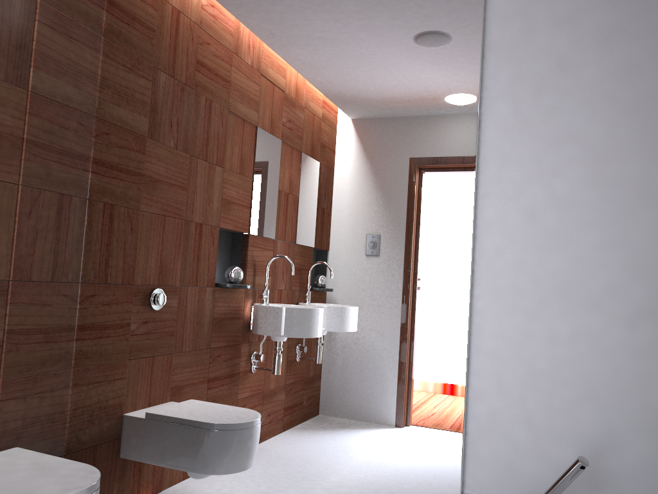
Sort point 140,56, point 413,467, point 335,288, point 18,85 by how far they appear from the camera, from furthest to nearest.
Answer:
1. point 140,56
2. point 18,85
3. point 335,288
4. point 413,467

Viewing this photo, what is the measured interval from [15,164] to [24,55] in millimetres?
366

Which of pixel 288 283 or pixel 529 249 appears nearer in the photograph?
pixel 529 249

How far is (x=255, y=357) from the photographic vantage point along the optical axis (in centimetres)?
184

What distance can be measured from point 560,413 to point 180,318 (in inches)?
48.4

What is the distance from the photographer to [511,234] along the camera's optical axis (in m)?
1.60

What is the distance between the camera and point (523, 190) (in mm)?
1601

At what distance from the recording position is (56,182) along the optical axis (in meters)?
2.02

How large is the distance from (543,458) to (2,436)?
5.49 ft

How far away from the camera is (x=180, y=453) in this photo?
6.29 feet

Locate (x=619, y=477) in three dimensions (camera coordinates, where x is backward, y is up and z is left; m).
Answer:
(-1.45, -0.59, -0.74)

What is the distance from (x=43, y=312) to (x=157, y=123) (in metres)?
0.78

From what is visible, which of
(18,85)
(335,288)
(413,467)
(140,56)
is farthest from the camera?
(140,56)

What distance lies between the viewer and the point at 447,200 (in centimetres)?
166

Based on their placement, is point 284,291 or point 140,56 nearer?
point 284,291

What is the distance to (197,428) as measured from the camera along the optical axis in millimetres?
1902

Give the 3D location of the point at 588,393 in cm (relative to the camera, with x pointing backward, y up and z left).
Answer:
(-150, -39, -68)

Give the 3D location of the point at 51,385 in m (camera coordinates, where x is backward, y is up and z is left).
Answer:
(-2.03, -0.49, 0.99)

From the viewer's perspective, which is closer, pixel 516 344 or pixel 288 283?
pixel 516 344

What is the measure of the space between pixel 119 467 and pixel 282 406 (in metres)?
0.68

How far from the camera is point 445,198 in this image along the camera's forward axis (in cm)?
166

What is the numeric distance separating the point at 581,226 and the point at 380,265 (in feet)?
1.87

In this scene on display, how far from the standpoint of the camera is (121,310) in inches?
81.1
